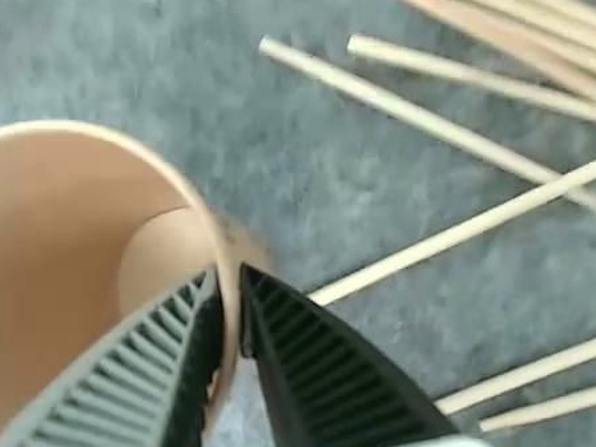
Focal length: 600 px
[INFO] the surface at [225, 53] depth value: 21 centimeters.
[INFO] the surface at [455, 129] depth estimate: 20 centimeters.
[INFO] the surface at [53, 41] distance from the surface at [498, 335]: 19 centimeters.
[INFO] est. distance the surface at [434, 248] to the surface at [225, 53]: 10 centimeters.
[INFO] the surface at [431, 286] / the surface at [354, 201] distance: 4 centimeters.
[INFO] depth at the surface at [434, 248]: 20 centimeters.
